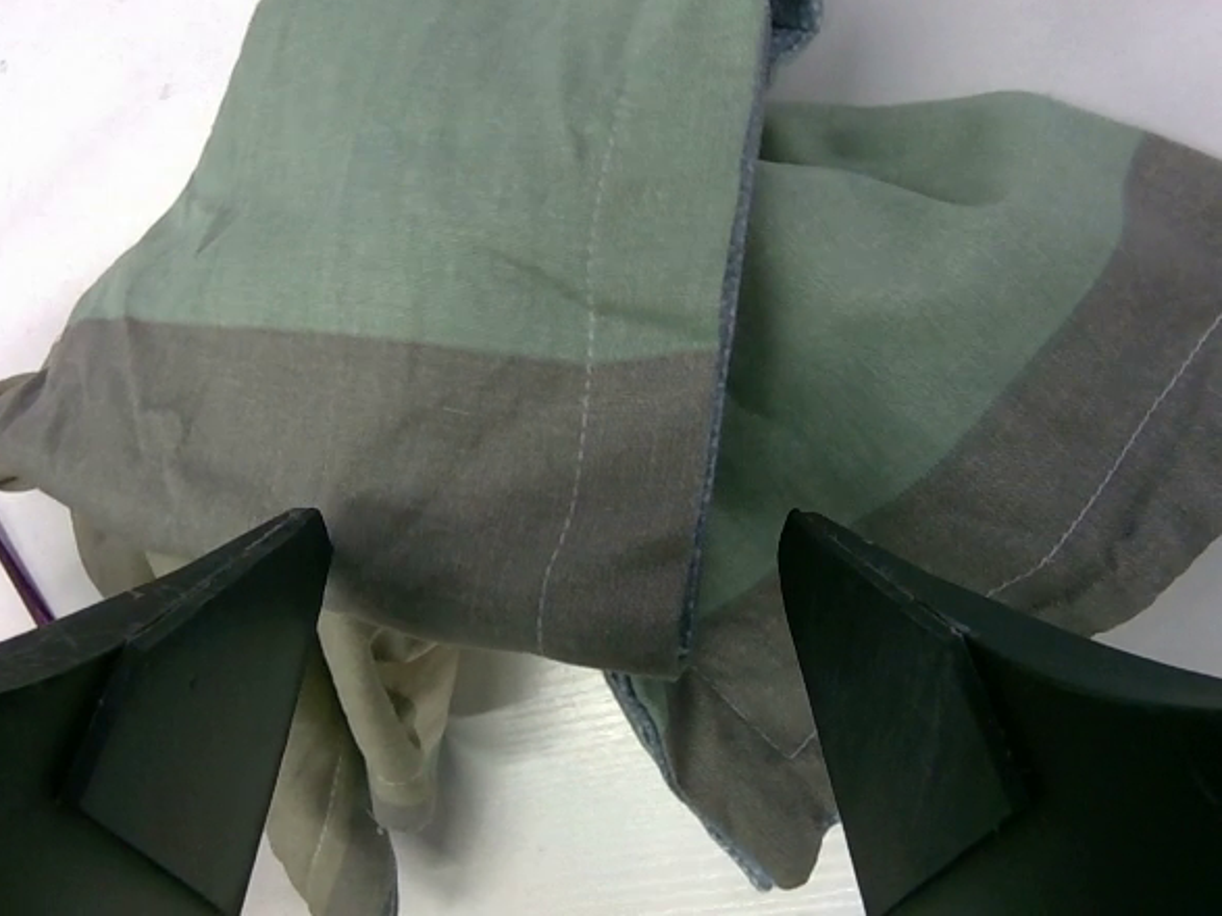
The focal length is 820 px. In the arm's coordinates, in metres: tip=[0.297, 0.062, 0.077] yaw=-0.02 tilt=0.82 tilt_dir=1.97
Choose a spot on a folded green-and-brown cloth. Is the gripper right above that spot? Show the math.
Folded green-and-brown cloth: at (515, 334)
Where the gripper would land: (548, 527)
Gap right in the picture ~ -0.006 m
Gap up in the picture ~ 0.036 m
Picture right, in the arm's axes = (cos(yaw), sin(yaw)) = (cos(-0.02), sin(-0.02)) = (1.000, -0.020)
Picture up, in the arm's axes = (-sin(yaw), cos(yaw)) = (0.020, 1.000)
Move = gap right * picture right + gap up * picture up = -0.006 * (1.000, -0.020) + 0.036 * (0.020, 1.000) = (-0.005, 0.036) m
New position = tip + move = (0.297, 0.062) + (-0.005, 0.036) = (0.292, 0.098) m
Distance to move = sqrt((-0.005)**2 + 0.036**2) = 0.036 m
Lined up (within 0.02 m)? 0.036 >= 0.02, so no
